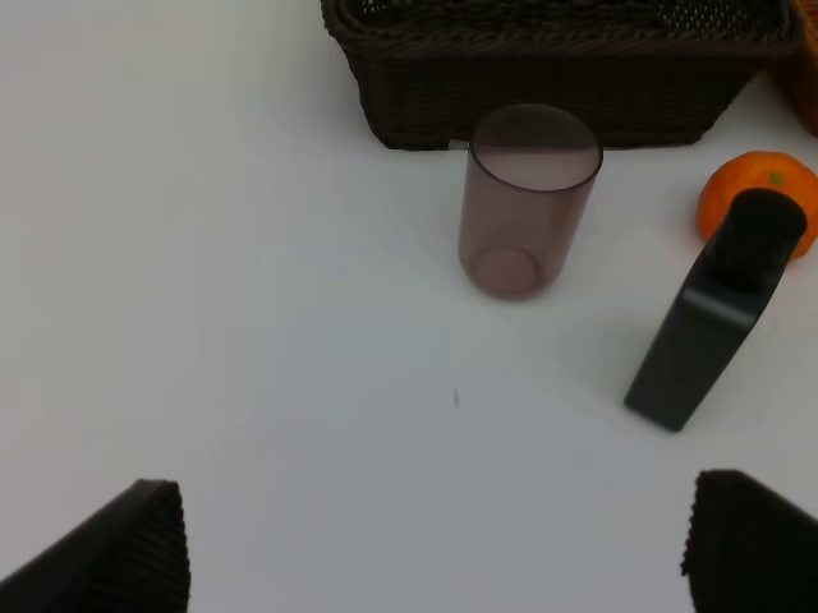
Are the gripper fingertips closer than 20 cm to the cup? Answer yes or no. no
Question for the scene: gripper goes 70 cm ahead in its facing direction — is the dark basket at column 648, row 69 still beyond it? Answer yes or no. no
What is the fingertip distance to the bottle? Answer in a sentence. I'd put it at 25.4 cm.
